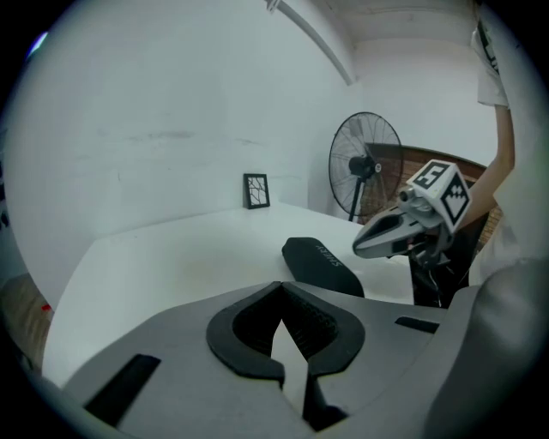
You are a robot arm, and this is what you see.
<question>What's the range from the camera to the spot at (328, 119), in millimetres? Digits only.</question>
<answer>890</answer>
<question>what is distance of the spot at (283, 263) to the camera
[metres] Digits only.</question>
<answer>0.240</answer>
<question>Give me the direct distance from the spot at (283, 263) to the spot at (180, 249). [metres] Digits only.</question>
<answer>0.227</answer>
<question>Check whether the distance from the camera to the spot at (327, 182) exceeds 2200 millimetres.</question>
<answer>no</answer>
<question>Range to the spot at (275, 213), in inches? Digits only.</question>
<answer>20.5</answer>
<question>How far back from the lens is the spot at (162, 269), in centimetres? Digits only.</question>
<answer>18.0</answer>
